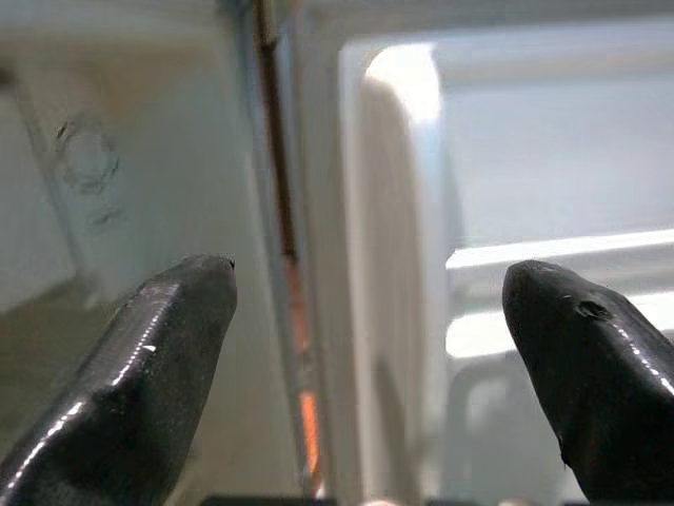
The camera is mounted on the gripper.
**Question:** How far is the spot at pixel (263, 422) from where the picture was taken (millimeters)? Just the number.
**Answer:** 337

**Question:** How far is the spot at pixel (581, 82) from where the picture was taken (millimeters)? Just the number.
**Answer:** 213

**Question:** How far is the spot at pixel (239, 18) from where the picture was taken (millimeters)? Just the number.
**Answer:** 209

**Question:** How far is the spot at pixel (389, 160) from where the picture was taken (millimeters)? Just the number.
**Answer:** 181

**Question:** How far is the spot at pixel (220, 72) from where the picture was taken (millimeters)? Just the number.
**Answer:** 223

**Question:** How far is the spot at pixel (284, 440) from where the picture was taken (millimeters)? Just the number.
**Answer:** 343

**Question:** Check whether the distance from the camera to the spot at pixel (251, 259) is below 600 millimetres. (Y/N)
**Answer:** Y

